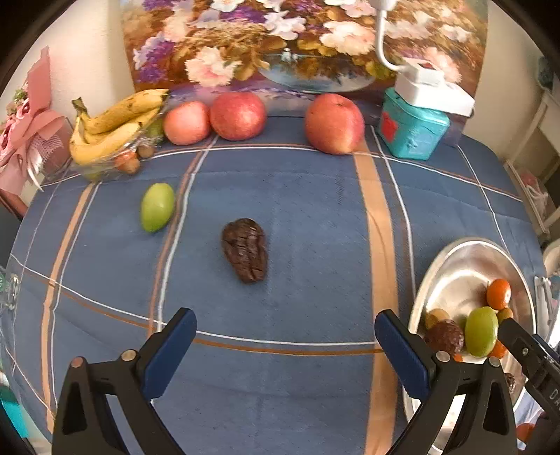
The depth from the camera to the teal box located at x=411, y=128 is 20.3 centimeters.
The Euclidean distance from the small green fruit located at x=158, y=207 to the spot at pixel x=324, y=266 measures 17.3 centimeters.
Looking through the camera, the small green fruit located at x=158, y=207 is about 19.0 centimeters away.
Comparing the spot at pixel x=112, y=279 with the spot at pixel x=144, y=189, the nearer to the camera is the spot at pixel x=112, y=279.
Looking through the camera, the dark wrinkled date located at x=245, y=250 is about 17.1 centimeters away.
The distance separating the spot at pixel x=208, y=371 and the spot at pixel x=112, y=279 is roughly 14.9 centimeters.
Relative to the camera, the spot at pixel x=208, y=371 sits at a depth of 14.8 centimeters.
